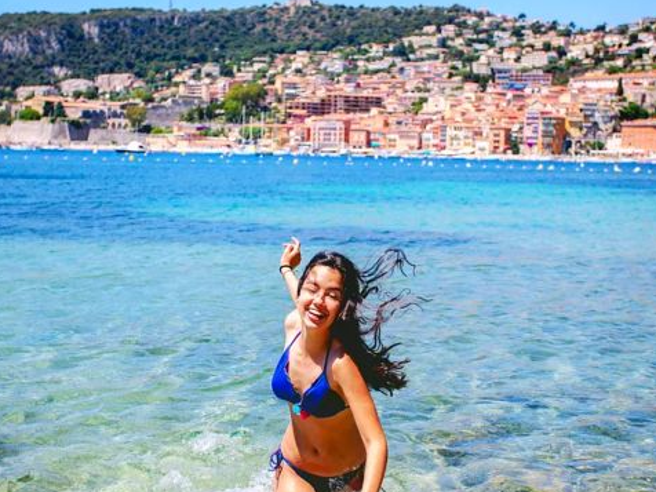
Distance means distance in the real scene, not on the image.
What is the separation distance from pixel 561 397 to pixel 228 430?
2221 millimetres

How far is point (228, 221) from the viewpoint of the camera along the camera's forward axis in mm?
23822

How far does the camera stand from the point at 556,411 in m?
5.85

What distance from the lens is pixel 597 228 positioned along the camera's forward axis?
22.8m

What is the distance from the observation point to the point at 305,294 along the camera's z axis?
3.25 m

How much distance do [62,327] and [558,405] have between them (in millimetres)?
4481

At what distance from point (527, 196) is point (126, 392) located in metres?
35.5

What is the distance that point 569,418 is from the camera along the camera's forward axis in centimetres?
570

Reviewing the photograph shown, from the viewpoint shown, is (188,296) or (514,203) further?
(514,203)

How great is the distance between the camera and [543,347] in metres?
7.81

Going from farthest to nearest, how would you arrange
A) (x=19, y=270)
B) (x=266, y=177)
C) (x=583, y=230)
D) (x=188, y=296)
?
(x=266, y=177) > (x=583, y=230) > (x=19, y=270) > (x=188, y=296)

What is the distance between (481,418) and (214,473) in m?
1.78

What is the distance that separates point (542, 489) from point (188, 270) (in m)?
9.26

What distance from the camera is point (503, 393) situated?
248 inches

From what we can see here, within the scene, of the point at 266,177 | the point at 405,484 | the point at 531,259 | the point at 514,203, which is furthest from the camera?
the point at 266,177

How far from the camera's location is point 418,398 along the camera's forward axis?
20.2 feet

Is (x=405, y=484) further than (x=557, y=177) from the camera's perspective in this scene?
No

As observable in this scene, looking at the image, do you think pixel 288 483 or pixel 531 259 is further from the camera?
pixel 531 259

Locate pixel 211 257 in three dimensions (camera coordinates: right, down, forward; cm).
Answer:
(-183, 17, 1512)

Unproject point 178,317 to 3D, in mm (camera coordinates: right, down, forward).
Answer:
(-1415, 678, 9097)

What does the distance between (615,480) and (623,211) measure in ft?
87.5

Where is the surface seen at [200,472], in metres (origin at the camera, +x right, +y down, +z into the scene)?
(-0.63, 1.11, 4.70)

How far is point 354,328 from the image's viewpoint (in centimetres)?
327
